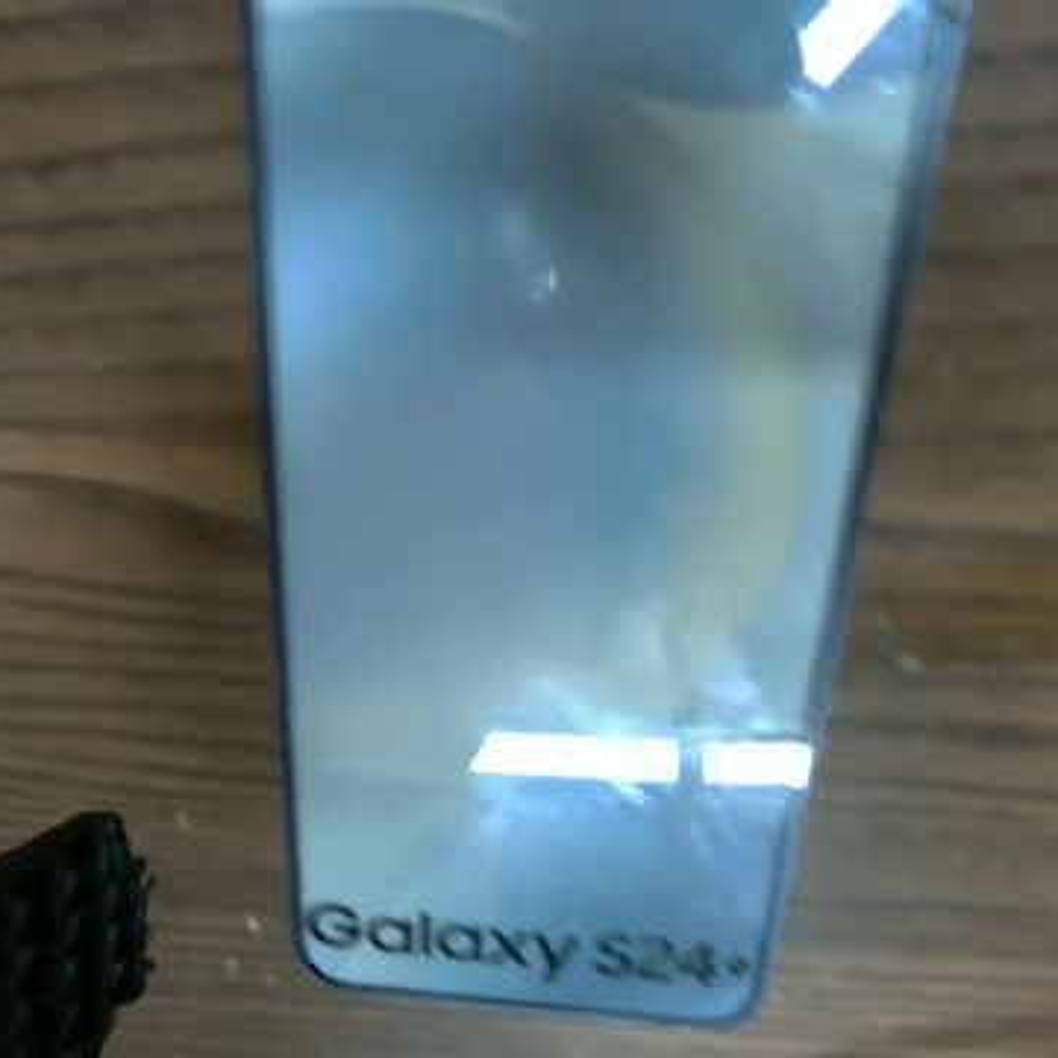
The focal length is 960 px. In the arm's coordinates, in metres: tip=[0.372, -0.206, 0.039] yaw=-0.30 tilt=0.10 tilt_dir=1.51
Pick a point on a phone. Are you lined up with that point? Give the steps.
Phone: pixel (571, 504)
Spot straight below the gripper: (599, 689)
Error right in the image: about -0.004 m
Error up in the image: about 0.026 m
Image right, in the arm's axes = (cos(yaw), sin(yaw)) = (cos(-0.30), sin(-0.30)) = (0.955, -0.296)
Image up, in the arm's axes = (-sin(yaw), cos(yaw)) = (0.296, 0.955)
Move = error right * image right + error up * image up = -0.004 * (0.955, -0.296) + 0.026 * (0.296, 0.955) = (0.004, 0.026) m
Target = tip + move = (0.372, -0.206) + (0.004, 0.026) = (0.376, -0.180) m
Length of the move = sqrt(0.004^2 + 0.026^2) = 0.026 m
Lined up (within 0.02 m)? 0.026 >= 0.02, so no
